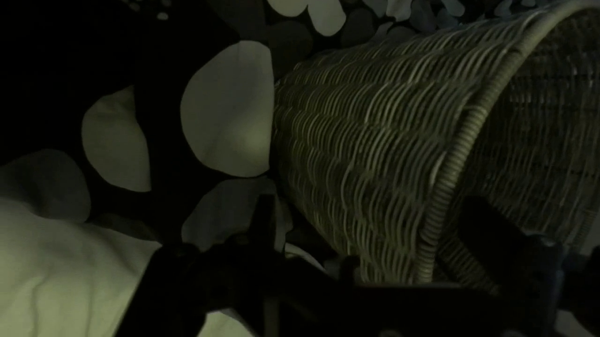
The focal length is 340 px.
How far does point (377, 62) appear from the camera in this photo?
263 mm

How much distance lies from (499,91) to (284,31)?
24.8cm

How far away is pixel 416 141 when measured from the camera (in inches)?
7.56

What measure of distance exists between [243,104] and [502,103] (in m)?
0.279

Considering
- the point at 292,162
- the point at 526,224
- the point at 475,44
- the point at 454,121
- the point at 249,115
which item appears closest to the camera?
the point at 454,121

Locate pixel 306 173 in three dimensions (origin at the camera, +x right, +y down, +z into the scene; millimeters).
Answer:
(4, 3, 298)

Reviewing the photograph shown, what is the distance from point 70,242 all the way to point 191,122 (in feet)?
0.587

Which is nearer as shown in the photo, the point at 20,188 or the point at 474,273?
the point at 20,188

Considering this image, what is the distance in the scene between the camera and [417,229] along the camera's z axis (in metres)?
0.175

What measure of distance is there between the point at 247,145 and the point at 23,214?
201 mm

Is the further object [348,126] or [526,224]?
[526,224]

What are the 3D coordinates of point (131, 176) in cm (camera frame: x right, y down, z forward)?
(-14.3, 0.6, 28.8)

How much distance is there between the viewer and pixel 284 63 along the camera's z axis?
0.380 meters

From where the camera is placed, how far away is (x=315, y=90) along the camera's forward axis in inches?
12.39

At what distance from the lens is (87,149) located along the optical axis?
0.909 ft

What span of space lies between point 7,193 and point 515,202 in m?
0.459

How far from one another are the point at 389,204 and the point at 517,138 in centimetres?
25.9

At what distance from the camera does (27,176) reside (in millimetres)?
261

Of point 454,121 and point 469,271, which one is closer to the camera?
point 454,121

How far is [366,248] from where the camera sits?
0.740 feet

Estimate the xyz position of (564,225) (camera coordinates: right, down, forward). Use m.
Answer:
(0.253, 0.054, 0.333)

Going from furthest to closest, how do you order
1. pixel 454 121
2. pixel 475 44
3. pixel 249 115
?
pixel 249 115, pixel 475 44, pixel 454 121

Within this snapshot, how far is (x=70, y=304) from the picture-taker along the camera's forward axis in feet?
1.122
